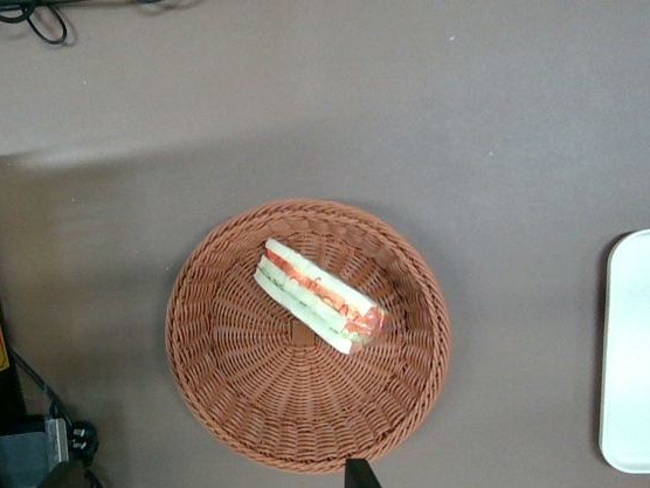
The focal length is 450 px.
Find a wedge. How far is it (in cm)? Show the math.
Location: (322, 293)
Edges: (302, 320), (331, 275)
Size in pixels = √((331 − 302)² + (320 − 275)²) = 54 px
Actual size ≈ 4.9 cm
Distance from the camera = focal length × actual size ÷ size in pixels = 450 × 4.9 ÷ 54 = 40.8 cm
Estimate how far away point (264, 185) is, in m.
0.498
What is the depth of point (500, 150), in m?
0.462
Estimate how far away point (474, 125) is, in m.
0.462
